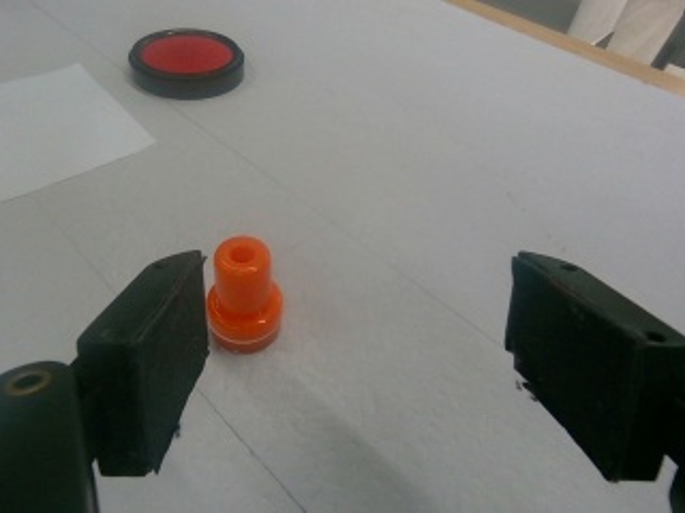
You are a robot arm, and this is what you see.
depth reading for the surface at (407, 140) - 266 mm
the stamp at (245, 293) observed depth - 143 mm
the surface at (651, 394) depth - 69 mm
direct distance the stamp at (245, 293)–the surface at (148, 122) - 154 mm
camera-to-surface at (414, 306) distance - 185 mm
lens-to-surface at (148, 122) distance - 247 mm
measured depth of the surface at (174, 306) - 79 mm
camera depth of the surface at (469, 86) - 321 mm
